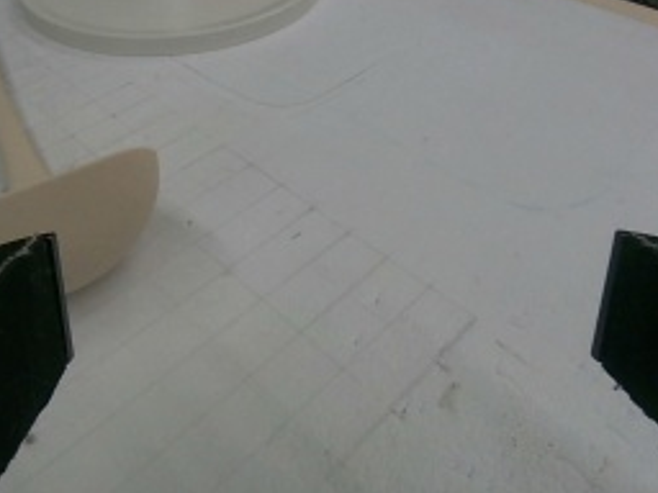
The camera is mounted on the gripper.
- the spot at pixel (240, 299) distance to camera: 195 mm
- the spot at pixel (487, 147) depth from viewpoint: 260 mm
- the spot at pixel (106, 396) distance from the spot at pixel (366, 29): 259 mm
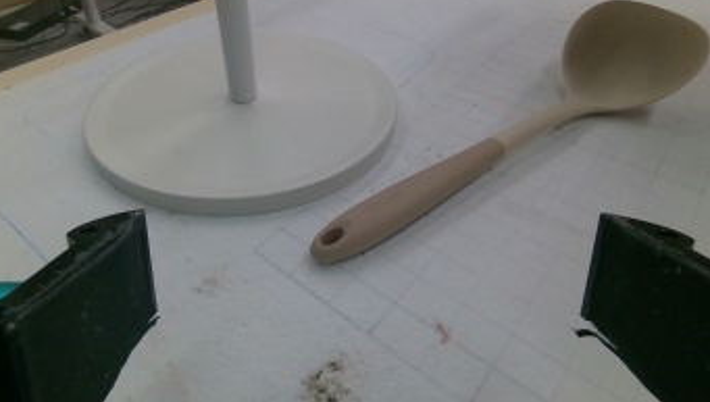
- the spot at pixel (457, 309) distance to camera: 208 mm
- the spot at pixel (475, 373) depth from viewpoint: 186 mm
- the spot at pixel (86, 300) distance from the spot at pixel (475, 373): 159 mm
